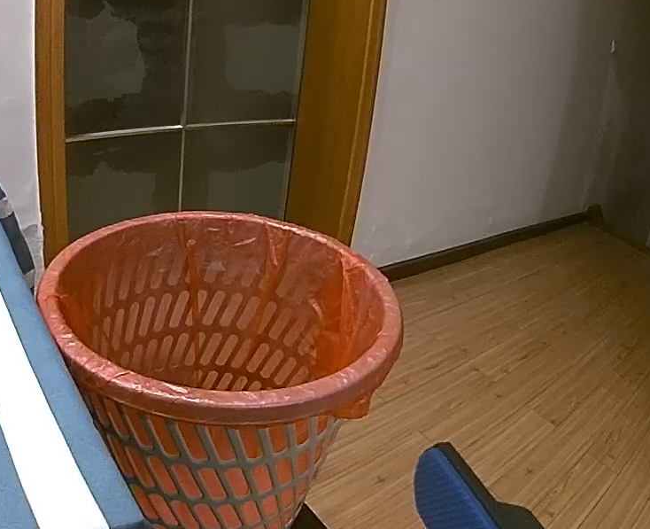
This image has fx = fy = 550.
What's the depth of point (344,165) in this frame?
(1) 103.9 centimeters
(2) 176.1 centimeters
2
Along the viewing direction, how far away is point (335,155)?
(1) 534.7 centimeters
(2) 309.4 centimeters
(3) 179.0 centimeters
3
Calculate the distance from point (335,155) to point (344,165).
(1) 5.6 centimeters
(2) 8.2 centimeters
1
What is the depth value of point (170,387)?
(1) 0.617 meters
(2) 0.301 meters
2
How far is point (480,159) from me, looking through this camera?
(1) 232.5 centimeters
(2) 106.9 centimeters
1
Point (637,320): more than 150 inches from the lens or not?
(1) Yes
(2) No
2
